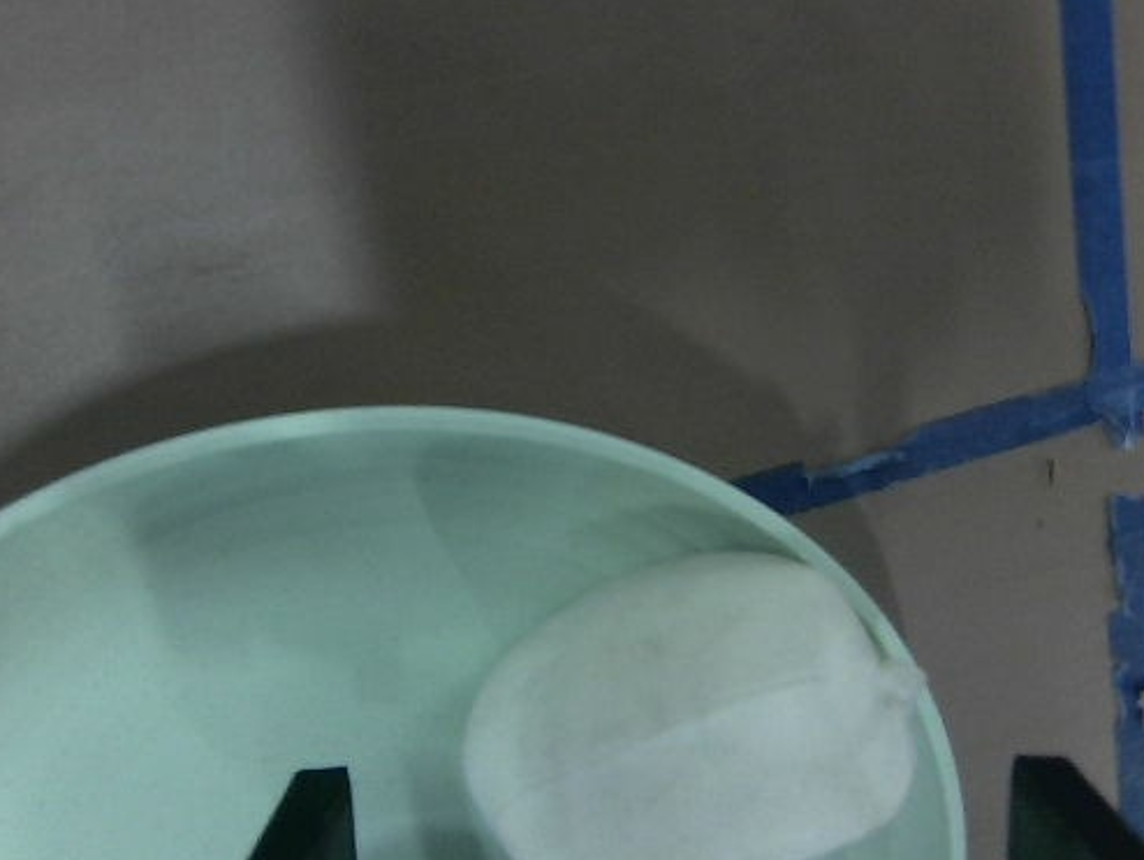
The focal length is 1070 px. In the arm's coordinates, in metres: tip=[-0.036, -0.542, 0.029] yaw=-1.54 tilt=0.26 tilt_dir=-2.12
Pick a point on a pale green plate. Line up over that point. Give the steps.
Pale green plate: pixel (86, 694)
Where the gripper would land: (673, 792)
Error right in the picture ≈ -0.087 m
Error up in the picture ≈ 0.013 m
Picture right, in the arm's axes = (cos(yaw), sin(yaw)) = (cos(-1.54), sin(-1.54)) = (0.031, -1.000)
Picture up, in the arm's axes = (-sin(yaw), cos(yaw)) = (1.000, 0.031)
Move = error right × picture right + error up × picture up = -0.087 × (0.031, -1.000) + 0.013 × (1.000, 0.031) = (0.010, 0.087) m
New position = tip + move = (-0.036, -0.542) + (0.010, 0.087) = (-0.026, -0.455) m
Length of the move = √(0.010² + 0.087²) = 0.088 m
Lined up before the move (within 0.02 m)? 0.088 ≥ 0.02, so no
